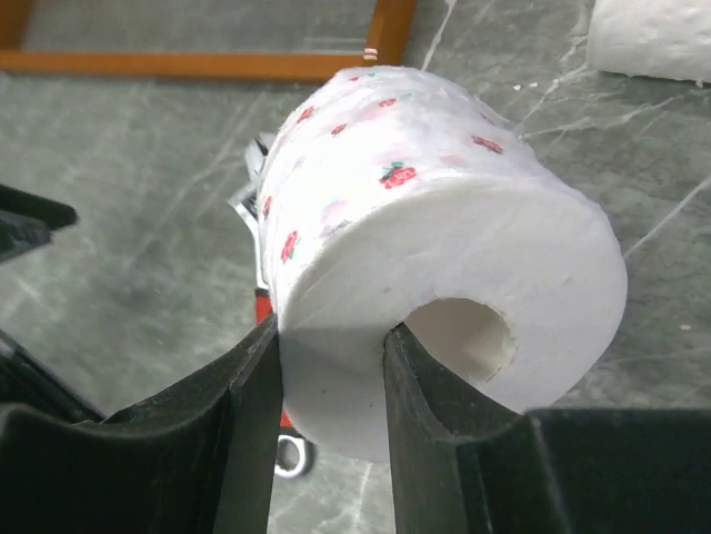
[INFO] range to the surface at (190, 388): 89 mm
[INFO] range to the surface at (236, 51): 422 mm
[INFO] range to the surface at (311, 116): 171 mm
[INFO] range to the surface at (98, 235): 456 mm
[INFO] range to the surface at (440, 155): 125 mm
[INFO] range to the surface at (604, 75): 303 mm
